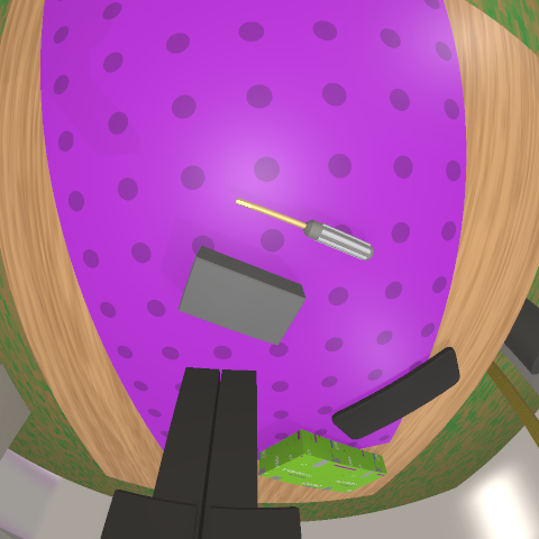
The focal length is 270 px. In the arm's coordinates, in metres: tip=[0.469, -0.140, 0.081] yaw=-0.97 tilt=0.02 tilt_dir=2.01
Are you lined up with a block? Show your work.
Block: pixel (240, 297)
Spot straight below the gripper: (234, 294)
Gap right in the picture ≈ 0.005 m
Gap up in the picture ≈ -0.002 m
Picture right, in the arm's axes = (cos(yaw), sin(yaw)) = (cos(-0.97), sin(-0.97)) = (0.565, -0.825)
Picture up, in the arm's axes = (-sin(yaw), cos(yaw)) = (0.825, 0.565)
Move = gap right × picture right + gap up × picture up = 0.005 × (0.565, -0.825) + (-0.002) × (0.825, 0.565) = (0.001, -0.005) m
New position = tip + move = (0.469, -0.140) + (0.001, -0.005) = (0.470, -0.145) m
Length of the move = √(0.001² + (-0.005)²) = 0.005 m
Lined up (within 0.02 m)? 0.005 < 0.02, so yes
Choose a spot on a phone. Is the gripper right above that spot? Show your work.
Phone: pixel (400, 396)
Spot straight below the gripper: (234, 294)
Gap right in the picture ≈ 0.177 m
Gap up in the picture ≈ -0.133 m
Picture right, in the arm's axes = (cos(yaw), sin(yaw)) = (cos(-0.97), sin(-0.97)) = (0.565, -0.825)
Picture up, in the arm's axes = (-sin(yaw), cos(yaw)) = (0.825, 0.565)
Move = gap right × picture right + gap up × picture up = 0.177 × (0.565, -0.825) + (-0.133) × (0.825, 0.565) = (-0.010, -0.221) m
New position = tip + move = (0.469, -0.140) + (-0.010, -0.221) = (0.459, -0.361) m
Length of the move = √((-0.010)² + (-0.221)²) = 0.221 m
Lined up (within 0.02 m)? 0.221 ≥ 0.02, so no
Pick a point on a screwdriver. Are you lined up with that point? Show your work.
Screwdriver: pixel (320, 233)
Spot straight below the gripper: (234, 294)
Gap right in the picture ≈ 0.054 m
Gap up in the picture ≈ 0.041 m
Picture right, in the arm's axes = (cos(yaw), sin(yaw)) = (cos(-0.97), sin(-0.97)) = (0.565, -0.825)
Picture up, in the arm's axes = (-sin(yaw), cos(yaw)) = (0.825, 0.565)
Move = gap right × picture right + gap up × picture up = 0.054 × (0.565, -0.825) + 0.041 × (0.825, 0.565) = (0.064, -0.021) m
New position = tip + move = (0.469, -0.140) + (0.064, -0.021) = (0.533, -0.161) m
Length of the move = √(0.064² + (-0.021)²) = 0.067 m
Lined up (within 0.02 m)? 0.067 ≥ 0.02, so no
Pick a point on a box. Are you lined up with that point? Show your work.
Box: pixel (320, 463)
Spot straight below the gripper: (234, 294)
Gap right in the picture ≈ 0.099 m
Gap up in the picture ≈ -0.220 m
Picture right, in the arm's axes = (cos(yaw), sin(yaw)) = (cos(-0.97), sin(-0.97)) = (0.565, -0.825)
Picture up, in the arm's axes = (-sin(yaw), cos(yaw)) = (0.825, 0.565)
Move = gap right × picture right + gap up × picture up = 0.099 × (0.565, -0.825) + (-0.220) × (0.825, 0.565) = (-0.126, -0.206) m
New position = tip + move = (0.469, -0.140) + (-0.126, -0.206) = (0.343, -0.346) m
Length of the move = √((-0.126)² + (-0.206)²) = 0.241 m
Lined up (within 0.02 m)? 0.241 ≥ 0.02, so no
